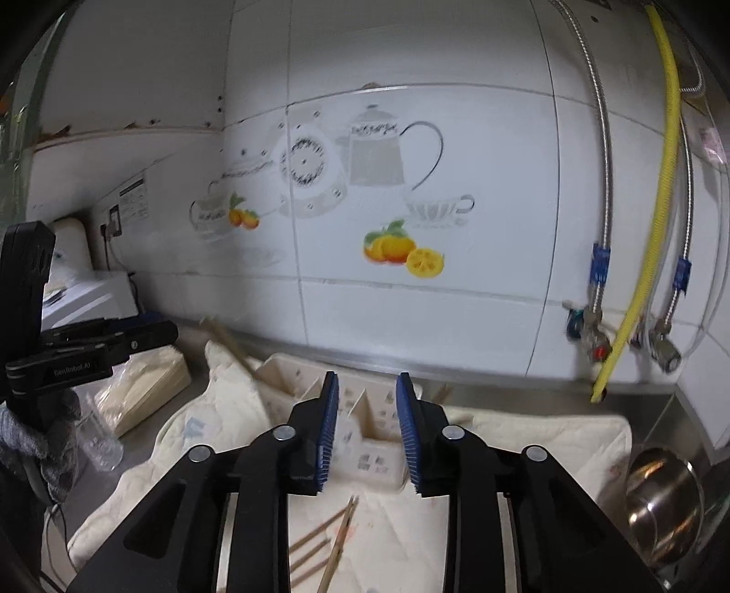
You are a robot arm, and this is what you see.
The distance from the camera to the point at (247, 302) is 45.0 cm.
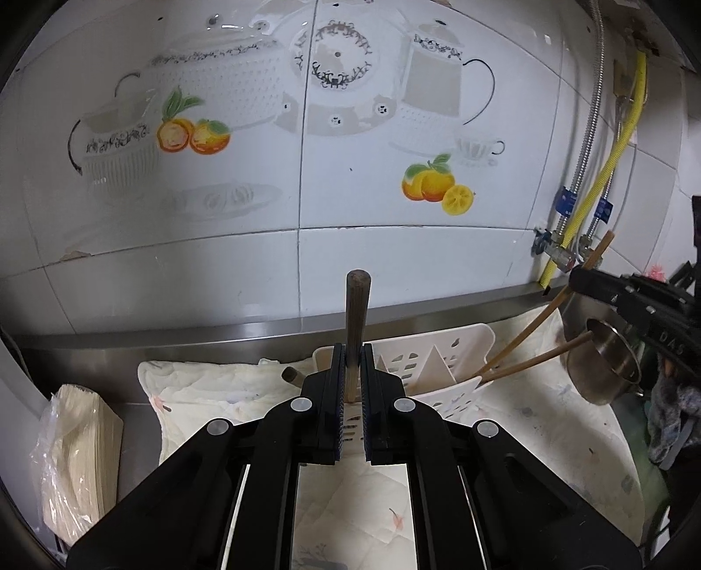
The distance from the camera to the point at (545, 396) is 35.0 cm.
